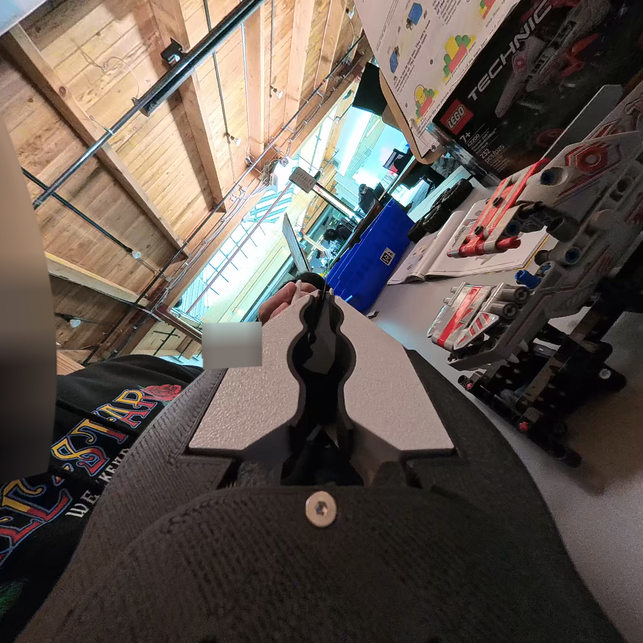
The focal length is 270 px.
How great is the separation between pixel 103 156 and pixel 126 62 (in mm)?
868

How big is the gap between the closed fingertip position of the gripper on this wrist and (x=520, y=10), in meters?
0.349

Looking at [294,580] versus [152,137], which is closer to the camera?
[294,580]

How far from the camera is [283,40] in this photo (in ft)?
14.244

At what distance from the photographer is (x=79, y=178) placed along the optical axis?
283.3 cm

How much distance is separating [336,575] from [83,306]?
5372mm

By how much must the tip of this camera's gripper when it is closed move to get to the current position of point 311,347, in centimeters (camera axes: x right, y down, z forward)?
(-0.7, 3.3, 4.3)

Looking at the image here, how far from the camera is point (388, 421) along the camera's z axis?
0.070m

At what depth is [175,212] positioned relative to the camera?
465.2cm

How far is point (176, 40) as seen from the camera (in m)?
2.606

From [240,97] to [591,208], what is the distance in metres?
5.636

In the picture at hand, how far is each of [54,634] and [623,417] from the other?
18.9 centimetres

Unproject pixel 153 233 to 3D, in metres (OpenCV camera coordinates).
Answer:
(-2.782, -1.459, 4.459)

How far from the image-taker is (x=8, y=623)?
14.9 cm

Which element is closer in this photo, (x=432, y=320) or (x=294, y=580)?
(x=294, y=580)

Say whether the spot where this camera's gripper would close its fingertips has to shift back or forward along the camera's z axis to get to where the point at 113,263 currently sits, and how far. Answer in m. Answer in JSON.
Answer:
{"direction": "forward", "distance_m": 3.925}

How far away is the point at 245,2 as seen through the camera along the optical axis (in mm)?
2751

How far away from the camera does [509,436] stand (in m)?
0.157

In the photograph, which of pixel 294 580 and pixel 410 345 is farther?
pixel 410 345

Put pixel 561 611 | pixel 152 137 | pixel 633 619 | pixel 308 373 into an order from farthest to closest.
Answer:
pixel 152 137 → pixel 308 373 → pixel 633 619 → pixel 561 611

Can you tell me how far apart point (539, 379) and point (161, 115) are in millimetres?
4438

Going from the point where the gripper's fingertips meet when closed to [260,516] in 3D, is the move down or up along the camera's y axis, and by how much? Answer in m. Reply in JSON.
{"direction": "down", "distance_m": 0.050}

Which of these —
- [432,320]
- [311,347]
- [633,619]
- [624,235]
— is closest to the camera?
[633,619]

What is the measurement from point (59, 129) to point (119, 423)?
349.6 cm

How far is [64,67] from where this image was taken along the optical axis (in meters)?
2.159

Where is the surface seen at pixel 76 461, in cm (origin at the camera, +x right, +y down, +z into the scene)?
(-21.4, 12.2, 23.5)

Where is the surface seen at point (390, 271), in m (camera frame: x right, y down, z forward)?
(0.170, -0.123, 0.664)
